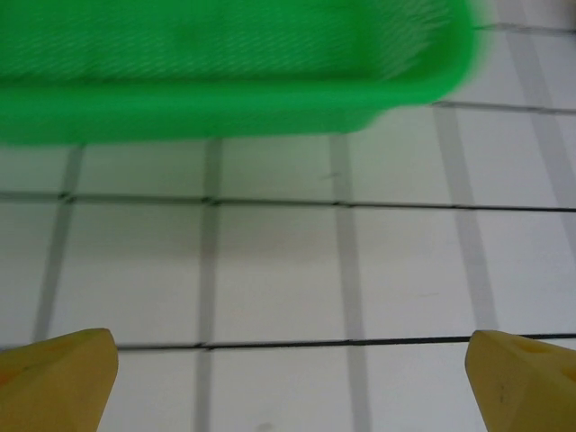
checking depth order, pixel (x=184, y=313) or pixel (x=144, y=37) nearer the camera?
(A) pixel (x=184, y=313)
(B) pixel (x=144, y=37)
A
